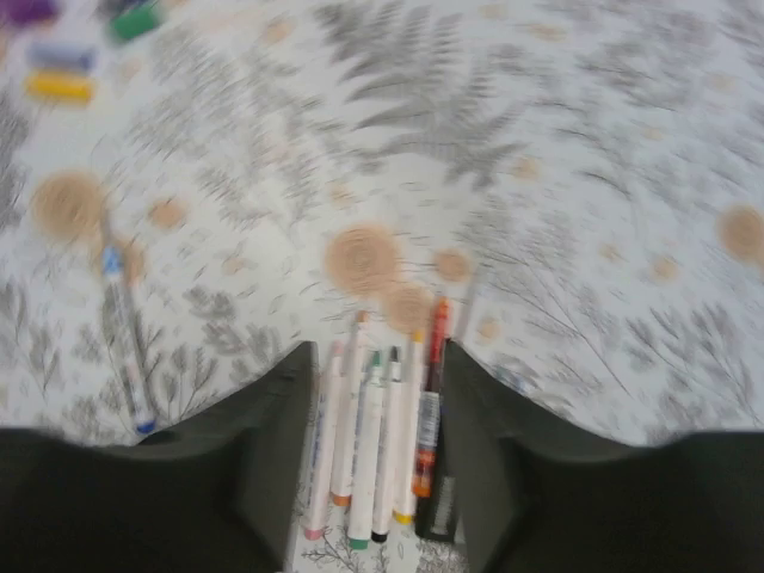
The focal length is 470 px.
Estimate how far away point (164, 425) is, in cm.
26.3
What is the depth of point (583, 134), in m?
0.296
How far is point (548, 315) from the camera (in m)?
0.288
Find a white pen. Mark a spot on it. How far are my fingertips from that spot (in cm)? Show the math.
Where the fingertips would meet: pixel (378, 352), depth ≈ 14.9 cm
White pen: pixel (390, 420), depth ≈ 26.6 cm
Forward = object depth - fingertip depth = 26.6 - 14.9 = 11.7 cm
Right of the fingertips ≈ 0.6 cm
Down from the fingertips ≈ 5.4 cm
Straight-line distance = sqrt(forward^2 + right^2 + down^2) = sqrt(11.7^2 + 0.6^2 + 5.4^2) = 12.9 cm
